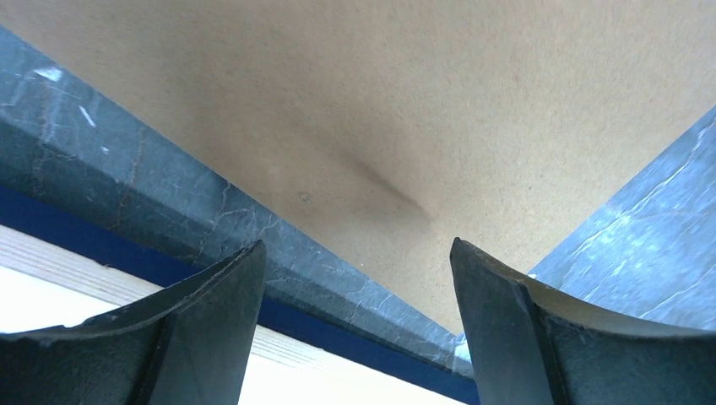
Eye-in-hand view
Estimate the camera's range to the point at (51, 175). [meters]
about 0.143 m
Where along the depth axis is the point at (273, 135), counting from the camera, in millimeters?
about 147 mm
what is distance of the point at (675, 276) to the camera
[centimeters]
about 20.3 cm
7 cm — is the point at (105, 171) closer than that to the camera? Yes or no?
no
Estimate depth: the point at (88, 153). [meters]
about 0.142 m
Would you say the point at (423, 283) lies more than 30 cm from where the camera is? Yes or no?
no
